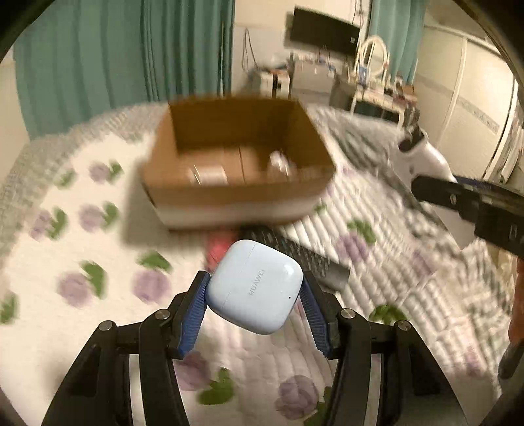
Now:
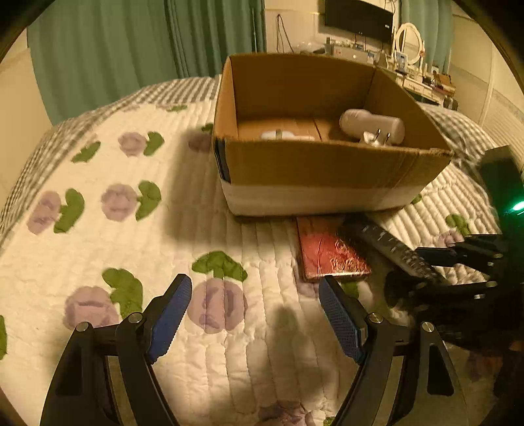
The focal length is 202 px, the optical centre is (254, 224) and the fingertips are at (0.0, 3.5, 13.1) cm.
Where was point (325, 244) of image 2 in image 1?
[225, 248]
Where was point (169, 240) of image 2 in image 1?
[123, 243]
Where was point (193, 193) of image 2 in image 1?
[142, 210]
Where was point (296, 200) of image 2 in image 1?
[210, 217]
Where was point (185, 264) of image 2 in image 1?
[133, 260]
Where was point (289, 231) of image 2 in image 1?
[203, 239]
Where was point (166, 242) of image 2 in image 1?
[121, 244]
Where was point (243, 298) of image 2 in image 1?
[168, 283]
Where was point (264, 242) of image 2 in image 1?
[186, 246]
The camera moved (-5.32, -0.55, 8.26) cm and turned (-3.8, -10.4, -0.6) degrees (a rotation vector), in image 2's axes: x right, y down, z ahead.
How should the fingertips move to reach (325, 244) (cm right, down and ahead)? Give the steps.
Match in image 1: (225, 248)
Lens distortion: small
Without the rotation = (225, 248) rotated by (3.8, 10.4, 0.6) degrees = (262, 234)
Disparity in x = 262 - 325 = -63 px
Pixels from centre = 262 - 254 = 8 px
Depth = (focal length * move right - pixels from centre * move ahead) / disparity = (202 * (-5.32) - 8 * 8.26) / (-63) = (-1074.64 - 66.08) / (-63) = -1140.72 / (-63) = 18.1 cm
Right of the camera ~ 6.7 cm
Down from the camera ~ 1.9 cm
From the fingertips = (right, down, depth) - fingertips = (6.7, 1.9, 18.1) - (0.0, 3.5, 13.1) = (6.7, -1.6, 5.0) cm
Would closing now pinch that exact spot? no
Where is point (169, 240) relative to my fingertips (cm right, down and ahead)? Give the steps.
Match in image 1: (123, 243)
Lens distortion: too large to triangulate
Estimated depth ~ 17.3 cm
Right of the camera ~ -7.8 cm
Down from the camera ~ 1.5 cm
From the fingertips = (right, down, depth) - fingertips = (-7.8, 1.5, 17.3) - (0.0, 3.5, 13.1) = (-7.8, -2.0, 4.2) cm
Would closing now pinch that exact spot? no
